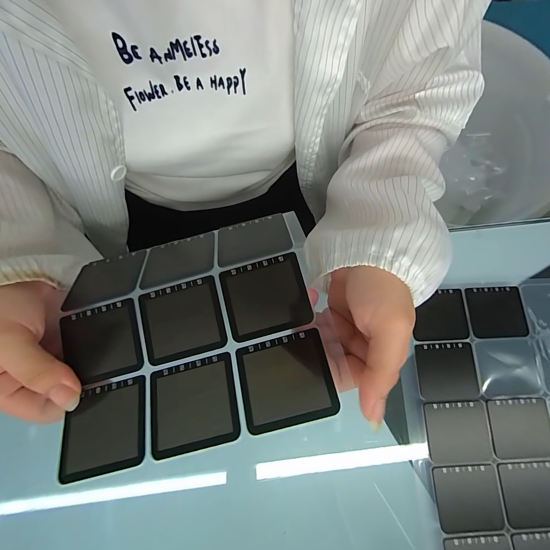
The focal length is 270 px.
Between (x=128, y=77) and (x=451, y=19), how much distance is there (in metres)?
0.230

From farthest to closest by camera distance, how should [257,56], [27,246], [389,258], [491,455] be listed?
[491,455]
[27,246]
[257,56]
[389,258]

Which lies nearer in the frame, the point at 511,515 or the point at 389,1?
the point at 389,1

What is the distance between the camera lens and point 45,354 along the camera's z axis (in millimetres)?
178

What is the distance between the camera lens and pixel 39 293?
0.653ft

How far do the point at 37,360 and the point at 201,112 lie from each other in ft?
0.710

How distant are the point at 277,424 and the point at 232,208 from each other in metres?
0.380

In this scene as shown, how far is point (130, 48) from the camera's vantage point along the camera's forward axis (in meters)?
0.174

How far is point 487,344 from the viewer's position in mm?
256

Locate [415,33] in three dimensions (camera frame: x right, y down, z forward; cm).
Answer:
(10.2, -17.5, 18.3)

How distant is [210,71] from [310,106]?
3.25 inches

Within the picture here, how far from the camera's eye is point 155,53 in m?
0.176

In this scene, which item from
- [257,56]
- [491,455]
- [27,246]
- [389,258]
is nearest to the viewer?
[389,258]

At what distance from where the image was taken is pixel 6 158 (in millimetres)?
253

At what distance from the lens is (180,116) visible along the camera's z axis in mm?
222

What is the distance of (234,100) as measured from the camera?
208mm

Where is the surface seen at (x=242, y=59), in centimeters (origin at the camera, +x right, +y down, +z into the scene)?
(-2.3, -15.6, 18.6)

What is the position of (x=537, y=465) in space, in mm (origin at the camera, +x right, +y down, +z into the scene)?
(236, 170, 242)

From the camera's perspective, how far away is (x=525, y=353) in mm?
256

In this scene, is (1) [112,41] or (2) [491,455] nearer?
(1) [112,41]

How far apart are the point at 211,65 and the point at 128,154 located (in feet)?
0.363

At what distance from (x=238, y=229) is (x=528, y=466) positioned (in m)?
0.331

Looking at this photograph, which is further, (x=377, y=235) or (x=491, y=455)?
(x=491, y=455)
